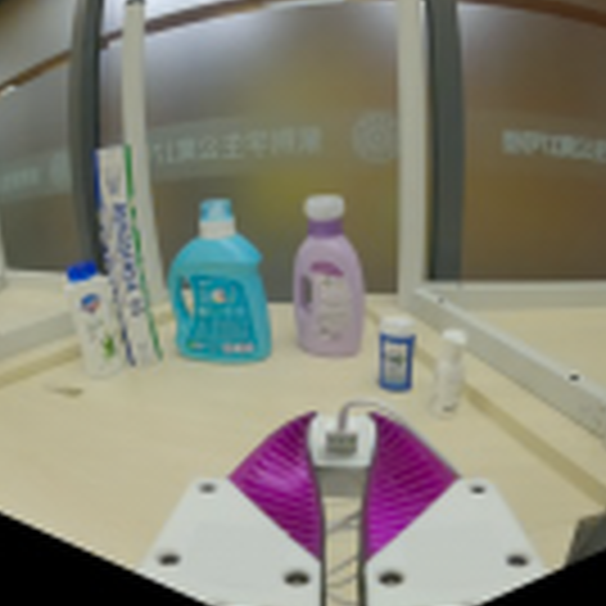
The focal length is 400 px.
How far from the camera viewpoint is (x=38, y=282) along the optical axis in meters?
1.033

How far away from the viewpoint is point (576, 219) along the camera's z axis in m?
0.795

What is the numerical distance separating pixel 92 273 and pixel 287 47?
66.4 cm

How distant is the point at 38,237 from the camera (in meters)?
1.156

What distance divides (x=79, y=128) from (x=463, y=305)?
110.6 cm

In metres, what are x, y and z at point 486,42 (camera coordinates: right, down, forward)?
(0.404, -0.585, 0.681)

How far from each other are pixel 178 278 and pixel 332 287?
268mm

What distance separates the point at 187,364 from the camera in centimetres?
69.9

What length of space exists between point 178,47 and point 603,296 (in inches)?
47.91

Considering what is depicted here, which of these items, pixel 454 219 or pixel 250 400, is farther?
pixel 454 219

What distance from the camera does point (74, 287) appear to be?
1.915 ft

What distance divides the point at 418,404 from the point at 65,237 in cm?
117.0

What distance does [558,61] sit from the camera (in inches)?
25.67

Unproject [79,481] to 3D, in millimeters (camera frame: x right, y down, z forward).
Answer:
(-298, 239, 413)

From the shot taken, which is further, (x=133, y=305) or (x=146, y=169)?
(x=146, y=169)

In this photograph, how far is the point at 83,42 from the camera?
814mm

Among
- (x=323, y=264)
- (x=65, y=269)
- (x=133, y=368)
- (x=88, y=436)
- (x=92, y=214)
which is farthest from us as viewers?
(x=65, y=269)

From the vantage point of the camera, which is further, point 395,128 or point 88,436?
point 395,128

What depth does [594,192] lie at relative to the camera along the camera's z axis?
75.7 centimetres

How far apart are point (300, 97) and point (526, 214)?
0.613 m

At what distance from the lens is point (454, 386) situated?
0.492 m

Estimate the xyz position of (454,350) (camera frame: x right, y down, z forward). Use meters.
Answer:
(0.188, 0.062, 0.471)

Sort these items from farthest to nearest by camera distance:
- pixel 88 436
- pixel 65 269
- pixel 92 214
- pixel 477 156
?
1. pixel 65 269
2. pixel 92 214
3. pixel 477 156
4. pixel 88 436
